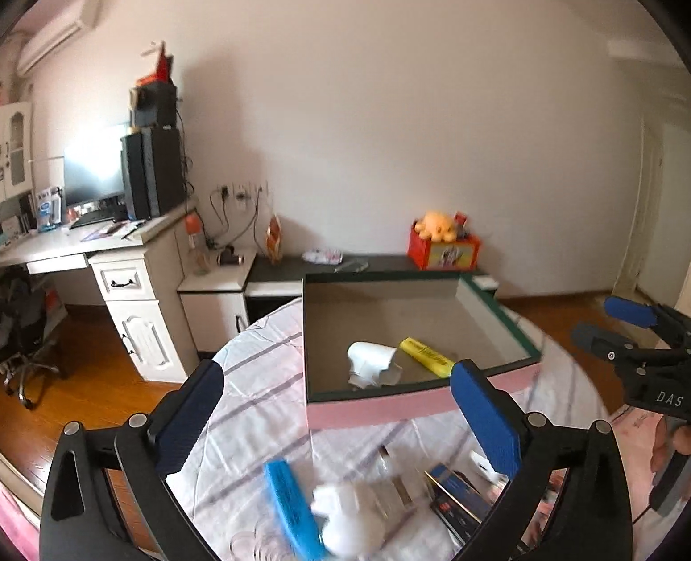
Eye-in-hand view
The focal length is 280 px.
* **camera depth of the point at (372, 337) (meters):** 0.375
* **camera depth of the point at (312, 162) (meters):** 1.189
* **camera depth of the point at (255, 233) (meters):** 1.305
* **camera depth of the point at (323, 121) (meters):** 1.105
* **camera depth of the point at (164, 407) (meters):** 0.065
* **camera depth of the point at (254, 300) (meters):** 1.099
